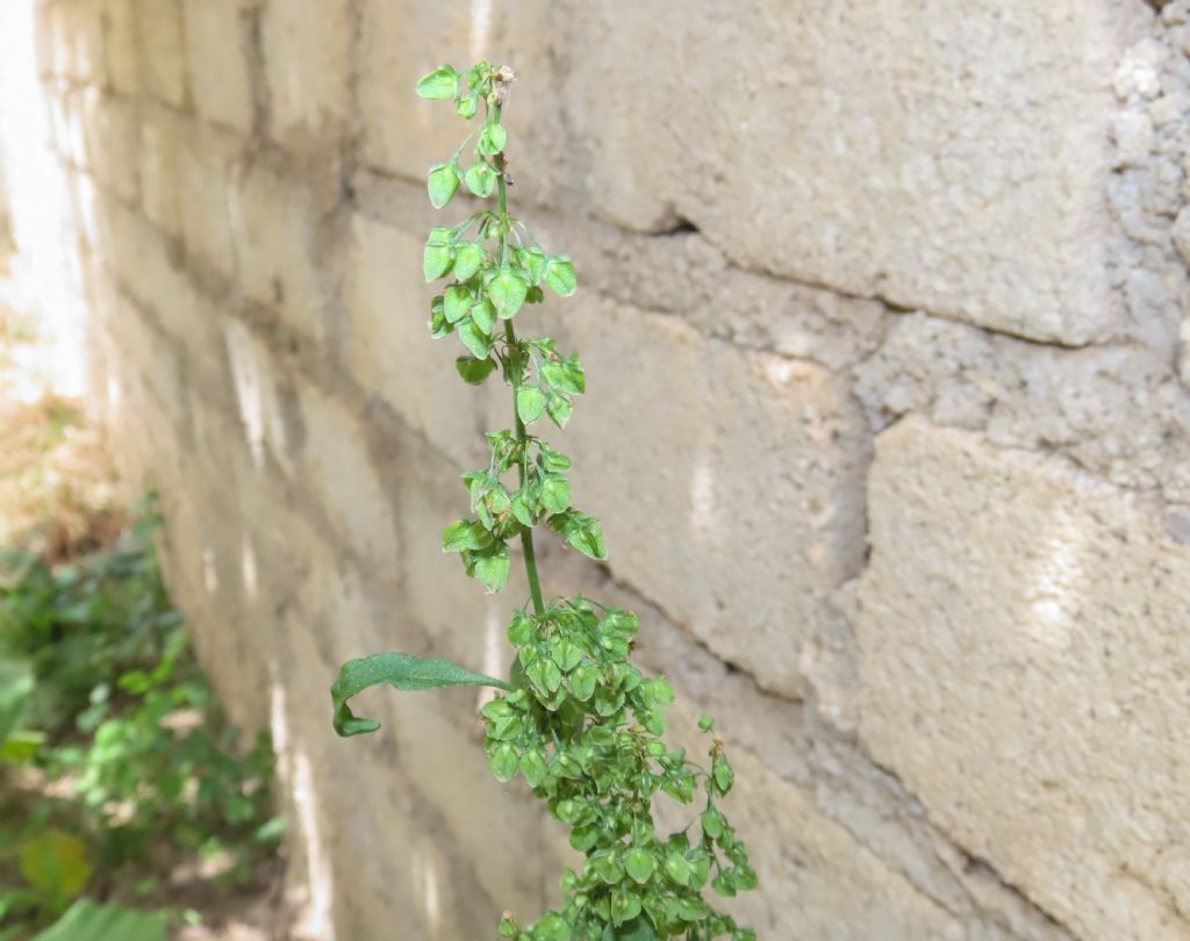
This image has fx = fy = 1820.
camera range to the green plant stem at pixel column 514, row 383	11 inches
